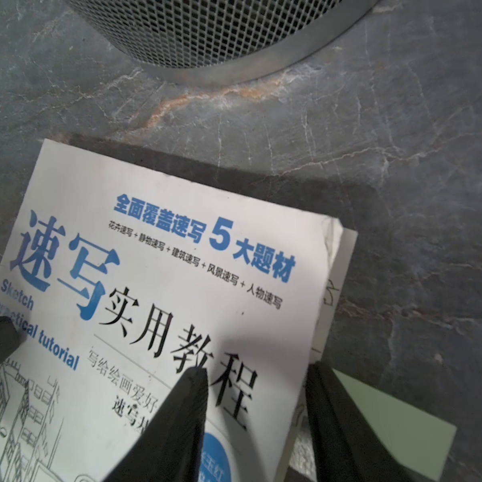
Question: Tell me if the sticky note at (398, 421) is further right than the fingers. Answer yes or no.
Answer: yes

